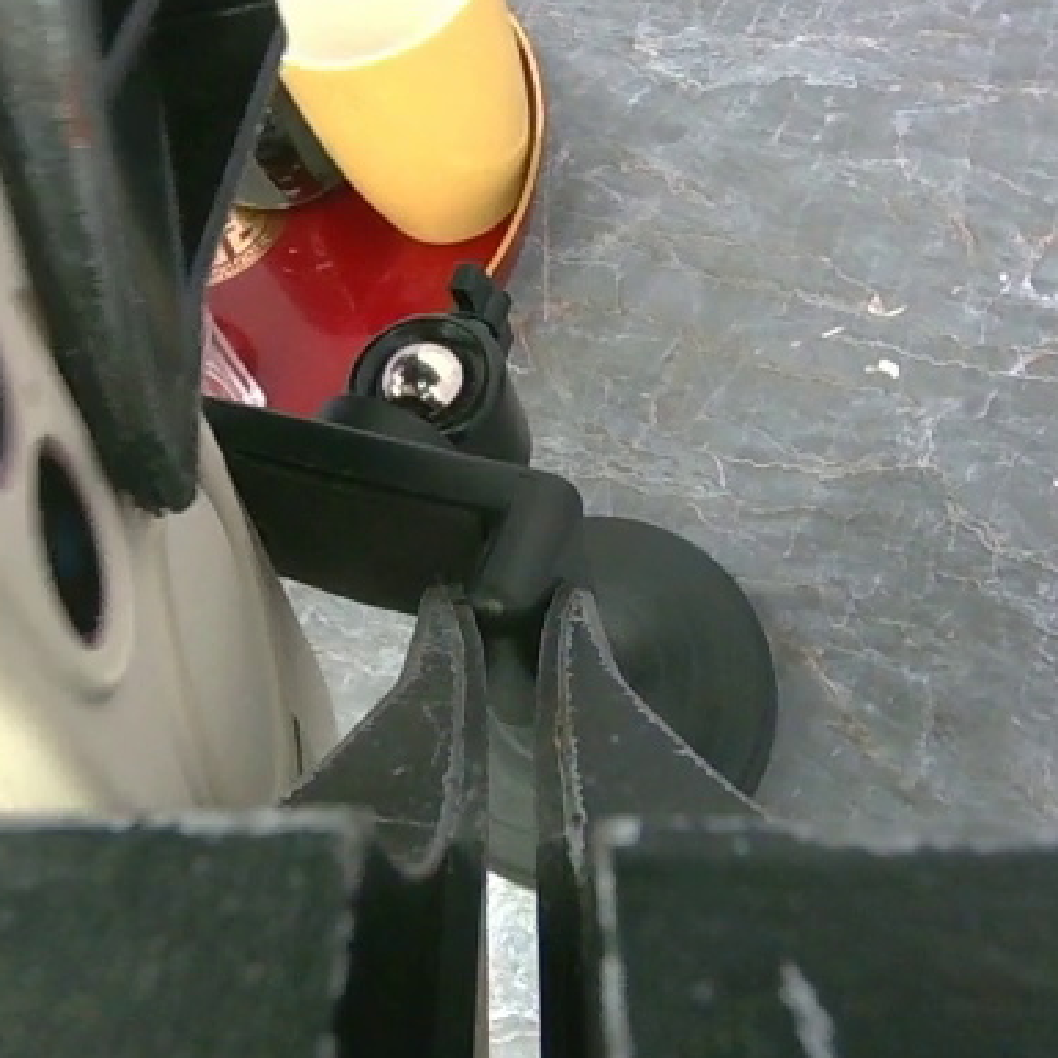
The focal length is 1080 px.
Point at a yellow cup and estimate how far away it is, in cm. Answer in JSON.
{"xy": [405, 67], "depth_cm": 33.1}
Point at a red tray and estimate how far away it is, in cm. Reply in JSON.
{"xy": [311, 281], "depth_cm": 43.1}
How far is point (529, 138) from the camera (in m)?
0.403
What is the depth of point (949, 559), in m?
0.319
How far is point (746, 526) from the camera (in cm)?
34.1
